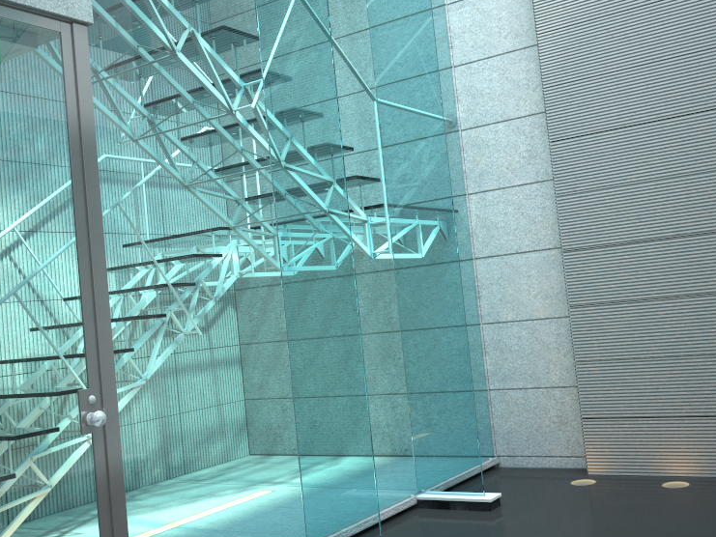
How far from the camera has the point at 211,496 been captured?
127 inches

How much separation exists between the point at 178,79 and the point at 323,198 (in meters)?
0.75

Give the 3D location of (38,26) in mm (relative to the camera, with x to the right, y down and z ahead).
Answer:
(-1045, -792, 2805)

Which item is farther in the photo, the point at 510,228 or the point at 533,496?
the point at 510,228

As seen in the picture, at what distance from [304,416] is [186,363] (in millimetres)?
670

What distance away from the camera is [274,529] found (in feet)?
11.4

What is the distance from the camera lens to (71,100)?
9.45 ft

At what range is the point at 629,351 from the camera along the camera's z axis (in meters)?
4.58

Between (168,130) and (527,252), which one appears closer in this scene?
(168,130)

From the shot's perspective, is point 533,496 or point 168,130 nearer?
point 168,130

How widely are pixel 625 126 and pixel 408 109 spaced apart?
1.19m

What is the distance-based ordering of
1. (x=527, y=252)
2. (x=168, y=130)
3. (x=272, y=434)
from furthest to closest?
(x=527, y=252) → (x=272, y=434) → (x=168, y=130)

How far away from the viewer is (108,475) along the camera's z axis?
9.32 ft

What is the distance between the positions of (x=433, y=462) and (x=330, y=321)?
4.02 feet

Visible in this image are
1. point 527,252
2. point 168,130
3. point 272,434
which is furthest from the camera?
point 527,252

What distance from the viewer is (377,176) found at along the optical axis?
14.6ft

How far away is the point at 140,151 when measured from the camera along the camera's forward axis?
3.11 meters

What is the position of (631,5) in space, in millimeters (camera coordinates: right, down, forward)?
(1465, -1411, 4542)

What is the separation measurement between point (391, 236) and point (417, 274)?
256mm

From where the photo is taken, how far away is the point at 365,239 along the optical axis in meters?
4.29

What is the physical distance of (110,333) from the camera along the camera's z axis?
2902 mm

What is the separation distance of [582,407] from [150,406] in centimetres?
261

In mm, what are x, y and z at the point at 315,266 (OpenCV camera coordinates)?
(-178, -11, 3601)
